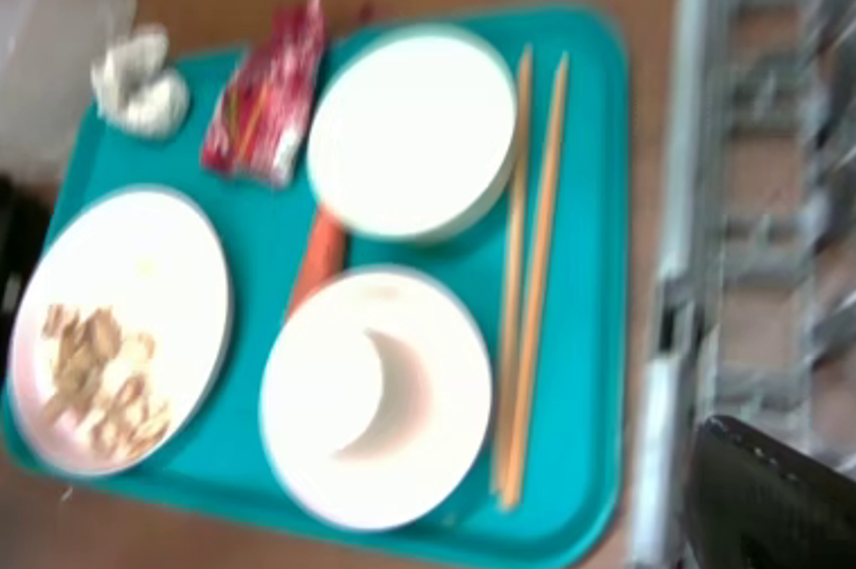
Q: From the tips of the fingers, how far forward along the approach axis is the white plate near 371,488 in m?
A: approx. 0.176 metres
Q: To aim at the white plate near 371,488, must I shift up or down in what my camera sees?
A: down
Q: What left-right shift would put the TCP in line with the white plate near 371,488 in m?
A: right: 0.015 metres
